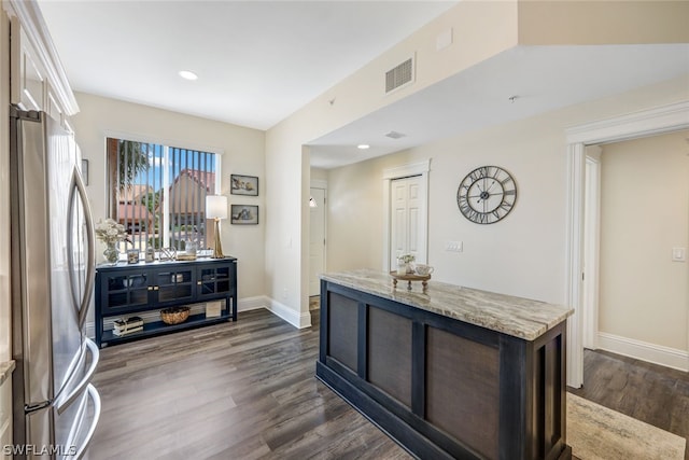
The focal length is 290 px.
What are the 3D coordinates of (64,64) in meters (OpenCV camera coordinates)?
(-2.74, -1.62, 2.84)

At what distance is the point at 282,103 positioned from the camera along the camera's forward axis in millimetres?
3766

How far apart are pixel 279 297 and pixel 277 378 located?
72.1 inches

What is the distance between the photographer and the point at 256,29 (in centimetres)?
234

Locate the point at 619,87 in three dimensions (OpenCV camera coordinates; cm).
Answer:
(217, -112, 230)

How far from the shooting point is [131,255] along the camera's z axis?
3664 millimetres

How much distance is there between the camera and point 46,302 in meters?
1.20

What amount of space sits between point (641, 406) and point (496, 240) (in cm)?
169

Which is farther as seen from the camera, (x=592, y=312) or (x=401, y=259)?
(x=592, y=312)

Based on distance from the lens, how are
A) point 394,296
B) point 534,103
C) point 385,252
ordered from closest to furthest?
point 394,296 → point 534,103 → point 385,252

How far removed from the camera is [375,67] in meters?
2.70

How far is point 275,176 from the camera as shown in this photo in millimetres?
4559

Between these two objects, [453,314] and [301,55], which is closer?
[453,314]

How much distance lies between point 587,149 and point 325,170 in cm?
405

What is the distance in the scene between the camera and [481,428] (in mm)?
1533

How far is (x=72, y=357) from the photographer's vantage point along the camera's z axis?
1.45 meters

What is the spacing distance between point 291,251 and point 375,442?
2.63 metres

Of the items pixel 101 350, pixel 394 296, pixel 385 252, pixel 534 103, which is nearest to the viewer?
pixel 394 296

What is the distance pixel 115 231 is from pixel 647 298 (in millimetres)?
5925

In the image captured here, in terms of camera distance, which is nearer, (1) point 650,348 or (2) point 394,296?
(2) point 394,296

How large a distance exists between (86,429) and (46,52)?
7.68 ft

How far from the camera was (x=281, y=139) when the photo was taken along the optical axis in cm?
439

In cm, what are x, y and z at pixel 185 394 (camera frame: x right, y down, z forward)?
(-132, 137, 241)
